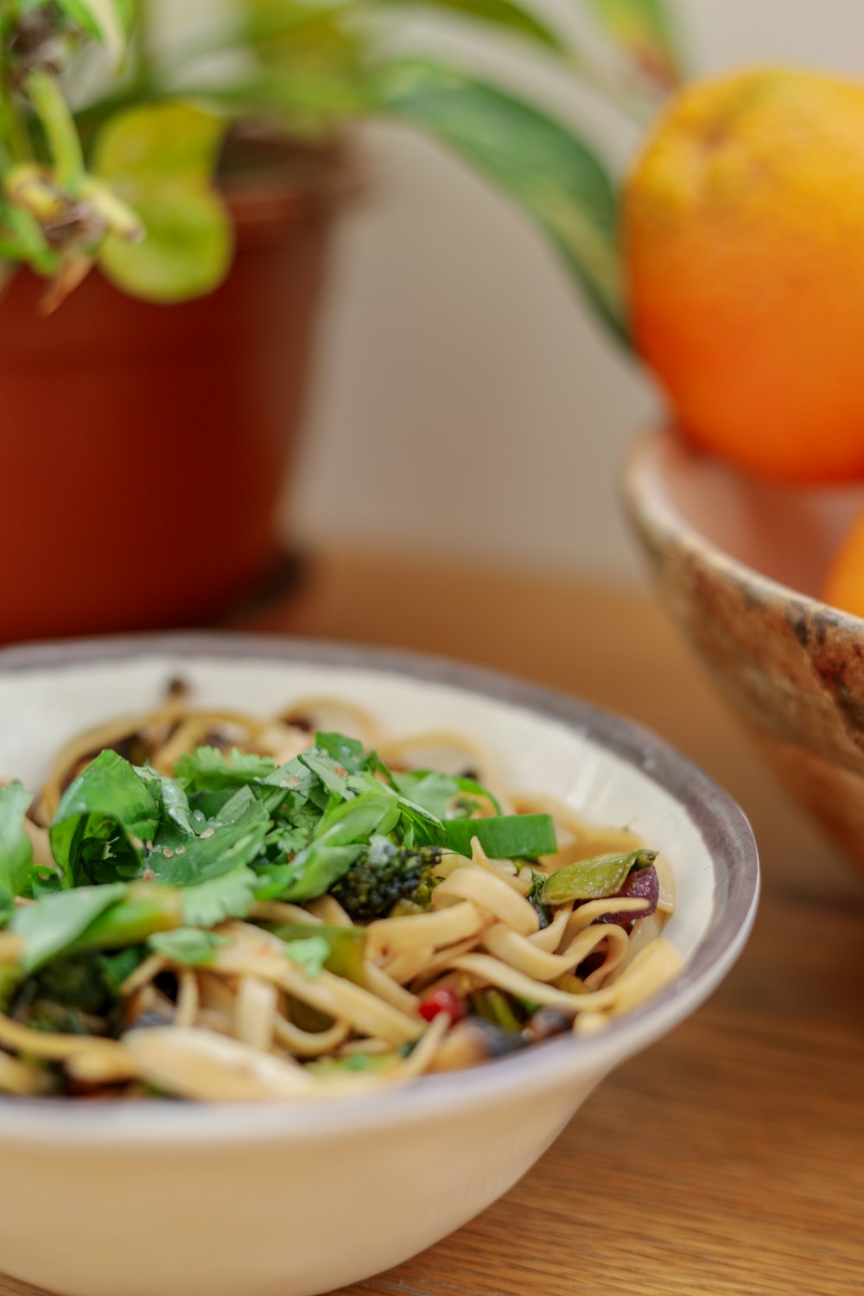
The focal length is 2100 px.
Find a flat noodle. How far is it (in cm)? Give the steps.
Location: (427, 927)
Endpoints: (368, 941), (511, 893)
Size in pixels = sqrt((511 - 368)**2 + (941 - 893)**2) = 151 px
Real size ~ 3.5 cm
Depth = focal length * real size / size in pixels = 2100 * 3.5 / 151 = 48.7 cm
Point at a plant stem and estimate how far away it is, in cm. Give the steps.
Location: (57, 129)
Endpoints: (38, 72), (77, 191)
Size in pixels = sqrt((77 - 38)**2 + (191 - 72)**2) = 125 px
Real size ~ 3.6 cm
Depth = focal length * real size / size in pixels = 2100 * 3.6 / 125 = 60.5 cm
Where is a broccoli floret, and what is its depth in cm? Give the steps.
Location: (388, 879)
Endpoints: (339, 899), (439, 857)
Size in pixels = sqrt((439 - 339)**2 + (899 - 857)**2) = 108 px
Real size ~ 2.6 cm
Depth = focal length * real size / size in pixels = 2100 * 2.6 / 108 = 50.6 cm
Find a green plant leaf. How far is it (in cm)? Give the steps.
Location: (524, 168)
Endpoints: (412, 60), (627, 337)
Size in pixels = sqrt((627 - 412)**2 + (337 - 60)**2) = 351 px
Real size ~ 11.7 cm
Depth = focal length * real size / size in pixels = 2100 * 11.7 / 351 = 70.0 cm
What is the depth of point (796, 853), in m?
0.681
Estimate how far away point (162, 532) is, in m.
0.736
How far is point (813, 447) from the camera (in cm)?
63.3
